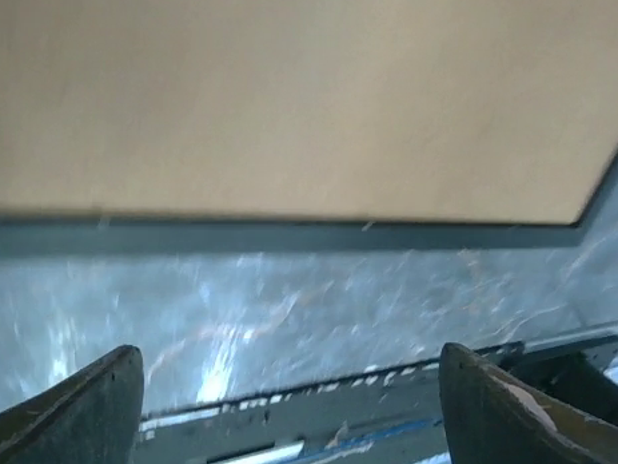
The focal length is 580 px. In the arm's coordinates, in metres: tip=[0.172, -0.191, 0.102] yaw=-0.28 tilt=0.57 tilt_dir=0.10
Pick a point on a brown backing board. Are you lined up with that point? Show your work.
Brown backing board: at (387, 91)
Where the gripper would land: (158, 198)
Offset right in the image ≈ 0.102 m
Offset up in the image ≈ 0.021 m
Image right, in the arm's axes = (cos(yaw), sin(yaw)) = (cos(-0.28), sin(-0.28)) = (0.961, -0.276)
Image up, in the arm's axes = (-sin(yaw), cos(yaw)) = (0.276, 0.961)
Move = offset right · image right + offset up · image up = 0.102 · (0.961, -0.276) + 0.021 · (0.276, 0.961) = (0.104, -0.008) m
Goal = tip + move = (0.172, -0.191) + (0.104, -0.008) = (0.276, -0.199) m
Length of the move = √(0.104² + (-0.008)²) = 0.104 m
Lined up (within 0.02 m)? 0.104 ≥ 0.02, so no
